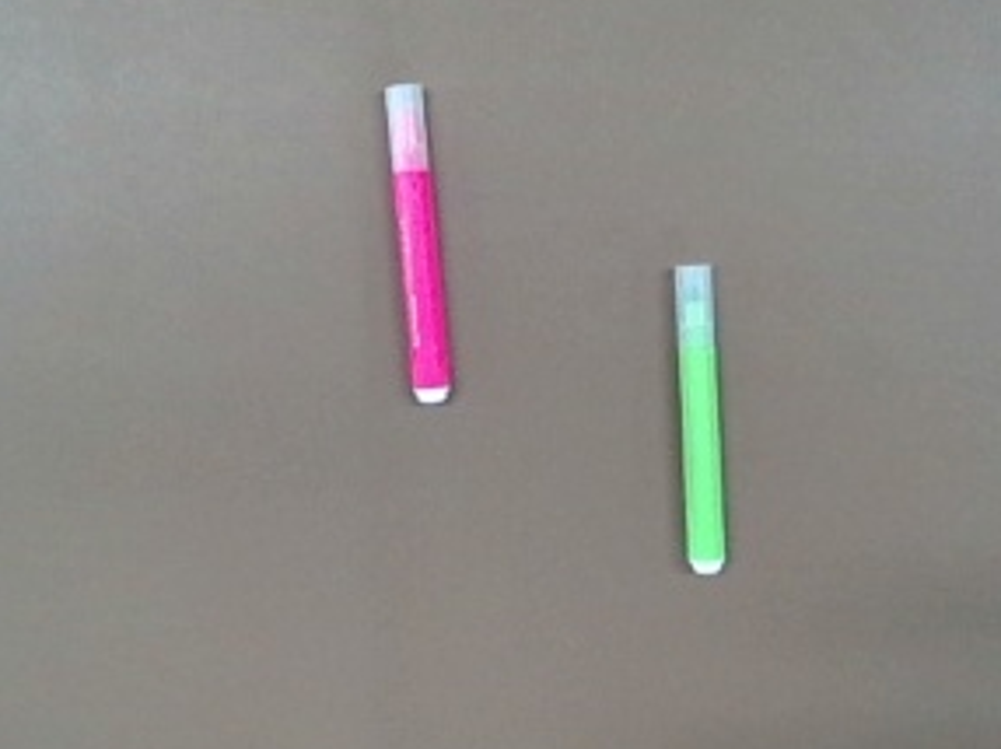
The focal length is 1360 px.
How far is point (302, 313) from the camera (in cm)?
58.5
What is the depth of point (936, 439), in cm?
58.3
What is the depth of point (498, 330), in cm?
58.3
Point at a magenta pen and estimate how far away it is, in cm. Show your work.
Position in the image: (400, 103)
Endpoints: (406, 84), (433, 405)
Apparent size = √((433 - 406)² + (405 - 84)²) = 322 px
Physical size ≈ 13.5 cm
Depth = focal length · physical size / apparent size = 1360 · 13.5 / 322 = 57.0 cm
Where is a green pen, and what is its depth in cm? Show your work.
Position in the image: (698, 288)
Endpoints: (693, 266), (707, 571)
Apparent size = √((707 - 693)² + (571 - 266)²) = 305 px
Physical size ≈ 13.1 cm
Depth = focal length · physical size / apparent size = 1360 · 13.1 / 305 = 58.4 cm
